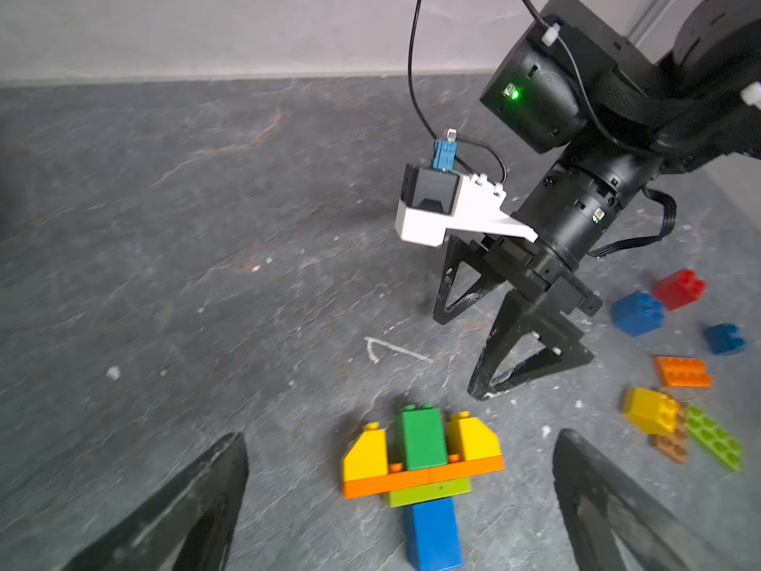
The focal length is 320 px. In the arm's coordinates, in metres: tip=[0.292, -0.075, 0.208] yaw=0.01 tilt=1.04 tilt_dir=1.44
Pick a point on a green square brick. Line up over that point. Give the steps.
Green square brick: at (421, 427)
Going straight down, the gripper lands at: (348, 471)
Offset right in the image ≈ 0.055 m
Offset up in the image ≈ 0.028 m
Image right, in the arm's axes = (cos(yaw), sin(yaw)) = (cos(0.01), sin(0.01)) = (1.000, 0.010)
Image up, in the arm's axes = (-sin(yaw), cos(yaw)) = (-0.010, 1.000)
Move = offset right · image right + offset up · image up = 0.055 · (1.000, 0.010) + 0.028 · (-0.010, 1.000) = (0.055, 0.029) m
Goal = tip + move = (0.292, -0.075) + (0.055, 0.029) = (0.347, -0.046) m
Length of the move = √(0.055² + 0.029²) = 0.062 m
Already lined up (within 0.02 m)? 0.062 ≥ 0.02, so no
